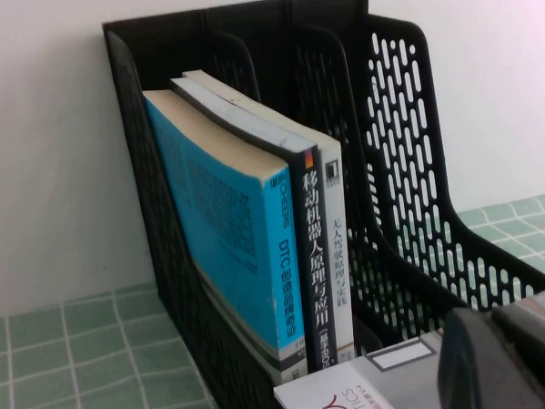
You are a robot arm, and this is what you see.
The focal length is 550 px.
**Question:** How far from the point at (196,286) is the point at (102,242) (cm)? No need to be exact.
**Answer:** About 18 cm, straight-line.

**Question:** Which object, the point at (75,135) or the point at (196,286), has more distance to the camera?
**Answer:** The farther one is the point at (75,135).

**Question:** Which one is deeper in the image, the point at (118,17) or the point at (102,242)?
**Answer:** The farther one is the point at (102,242).

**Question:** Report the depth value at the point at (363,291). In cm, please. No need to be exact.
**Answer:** The camera is 53 cm from the point at (363,291).

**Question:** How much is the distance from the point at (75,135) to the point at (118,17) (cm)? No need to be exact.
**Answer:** Roughly 11 cm.

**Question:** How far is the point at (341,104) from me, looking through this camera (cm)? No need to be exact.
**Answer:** Roughly 48 cm from the viewpoint.

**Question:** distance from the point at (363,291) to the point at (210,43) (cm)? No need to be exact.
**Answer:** approx 27 cm

